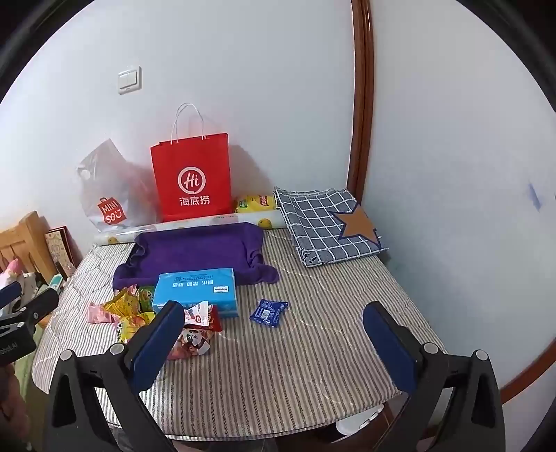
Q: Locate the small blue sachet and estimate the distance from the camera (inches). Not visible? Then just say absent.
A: (268, 312), 14.9 inches
